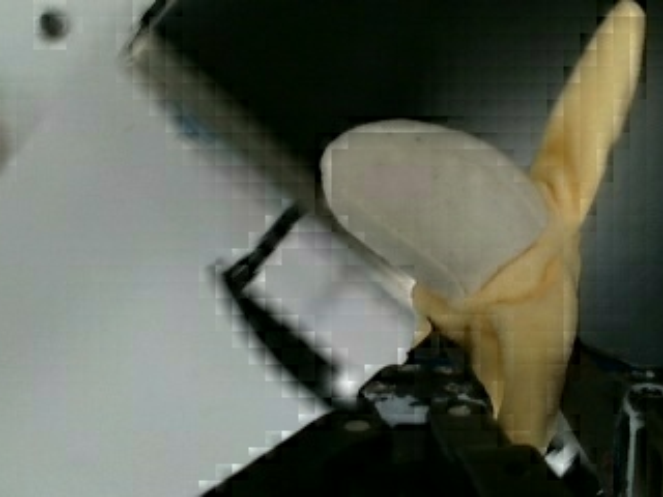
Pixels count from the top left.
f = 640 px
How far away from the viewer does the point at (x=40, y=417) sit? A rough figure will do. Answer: It's about 51 centimeters away.
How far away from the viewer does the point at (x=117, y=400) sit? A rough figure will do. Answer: It's about 50 centimeters away.
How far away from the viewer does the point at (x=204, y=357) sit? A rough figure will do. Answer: It's about 48 centimeters away.
